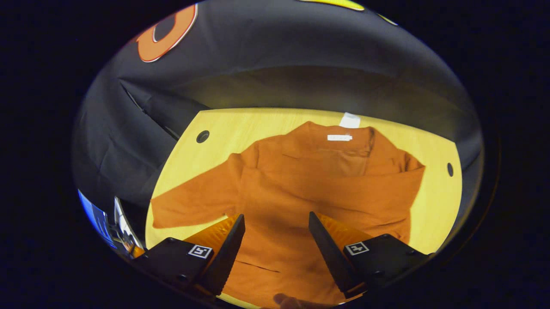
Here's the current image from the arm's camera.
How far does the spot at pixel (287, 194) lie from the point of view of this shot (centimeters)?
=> 25 centimeters
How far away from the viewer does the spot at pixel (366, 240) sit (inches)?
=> 3 inches
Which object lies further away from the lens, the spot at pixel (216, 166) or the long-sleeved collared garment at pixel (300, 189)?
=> the spot at pixel (216, 166)
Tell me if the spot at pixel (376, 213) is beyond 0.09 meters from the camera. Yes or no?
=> yes
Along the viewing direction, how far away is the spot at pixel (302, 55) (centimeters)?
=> 19 centimeters
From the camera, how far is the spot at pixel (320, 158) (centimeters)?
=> 28 centimeters
